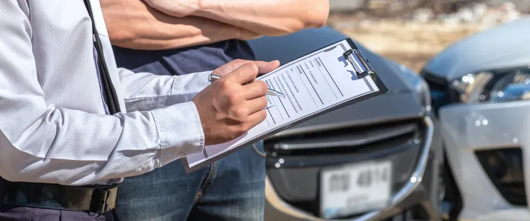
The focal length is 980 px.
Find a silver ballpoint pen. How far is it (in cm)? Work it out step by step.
Position in the image: (268, 92)
Opposite edges: (208, 76), (285, 95)
Apparent size = √((285 − 208)² + (95 − 76)²) = 79 px
Real size ≈ 12.3 cm
Distance = focal length × real size ÷ apparent size = 980 × 12.3 ÷ 79 = 152.6 cm
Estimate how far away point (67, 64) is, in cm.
139.0
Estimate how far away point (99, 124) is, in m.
1.38
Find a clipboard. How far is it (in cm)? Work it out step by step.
Position in the image: (348, 59)
Opposite edges: (187, 172), (369, 63)
Apparent size = √((369 − 187)² + (172 − 63)²) = 212 px
Real size ≈ 32.4 cm
Distance = focal length × real size ÷ apparent size = 980 × 32.4 ÷ 212 = 149.8 cm
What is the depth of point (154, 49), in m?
1.66
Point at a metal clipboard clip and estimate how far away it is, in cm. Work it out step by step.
Position in the image: (357, 66)
Opposite edges: (347, 50), (370, 75)
Apparent size = √((370 − 347)² + (75 − 50)²) = 34 px
Real size ≈ 5.3 cm
Distance = focal length × real size ÷ apparent size = 980 × 5.3 ÷ 34 = 152.8 cm
